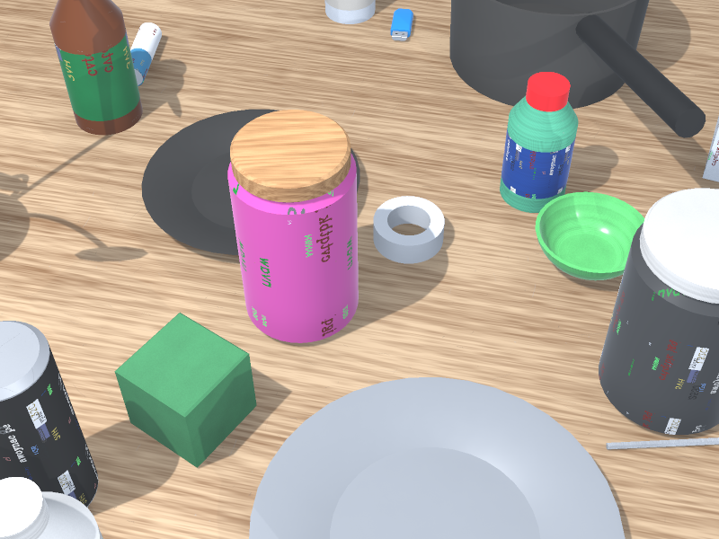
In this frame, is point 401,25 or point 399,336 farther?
point 401,25

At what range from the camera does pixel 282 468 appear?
0.600 meters

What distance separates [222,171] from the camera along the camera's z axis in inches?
31.51

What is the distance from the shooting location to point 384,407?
632 mm

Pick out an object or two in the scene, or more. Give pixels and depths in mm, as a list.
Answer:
- jar (296,224): 594 mm
- can (39,419): 520 mm
- plug (402,24): 932 mm

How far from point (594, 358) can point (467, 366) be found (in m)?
0.086

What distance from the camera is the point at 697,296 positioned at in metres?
0.539

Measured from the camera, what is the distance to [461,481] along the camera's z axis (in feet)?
1.984

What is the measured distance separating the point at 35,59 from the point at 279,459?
503mm

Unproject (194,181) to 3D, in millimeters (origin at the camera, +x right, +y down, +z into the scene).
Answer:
(-131, -70, 792)

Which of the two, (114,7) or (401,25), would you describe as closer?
(114,7)

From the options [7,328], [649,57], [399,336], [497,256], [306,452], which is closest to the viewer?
[7,328]

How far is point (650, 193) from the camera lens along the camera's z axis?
78.4cm

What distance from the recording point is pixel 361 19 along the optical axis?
94.8cm

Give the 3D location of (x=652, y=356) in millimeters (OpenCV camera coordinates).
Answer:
(171, 51, 584)

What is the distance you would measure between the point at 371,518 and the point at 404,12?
1.744ft

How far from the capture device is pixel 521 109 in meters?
0.724

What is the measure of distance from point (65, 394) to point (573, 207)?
0.397m
